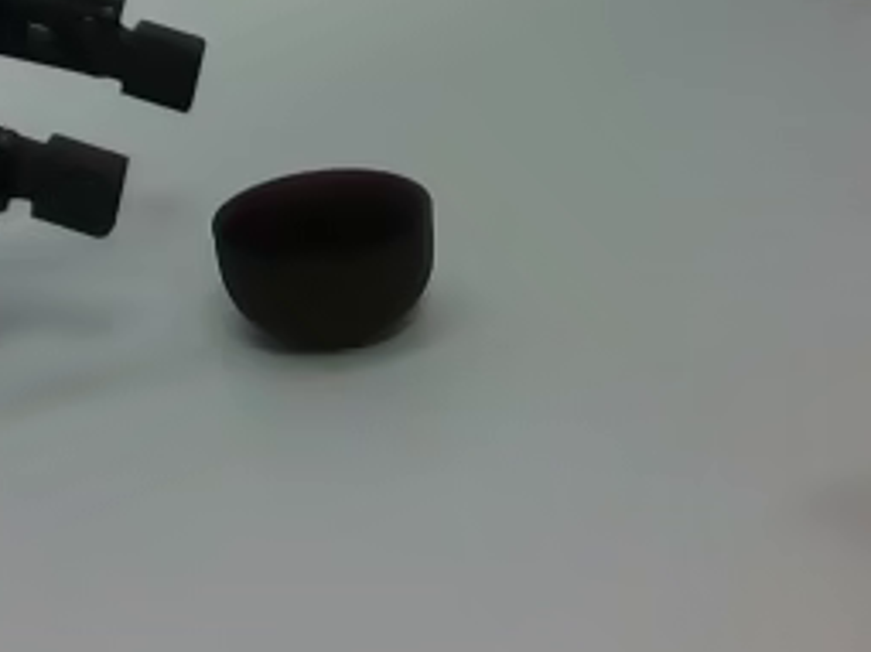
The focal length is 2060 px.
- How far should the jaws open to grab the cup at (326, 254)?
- 4.8 cm, roughly.
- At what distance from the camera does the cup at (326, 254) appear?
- Estimated at 46.0 cm.
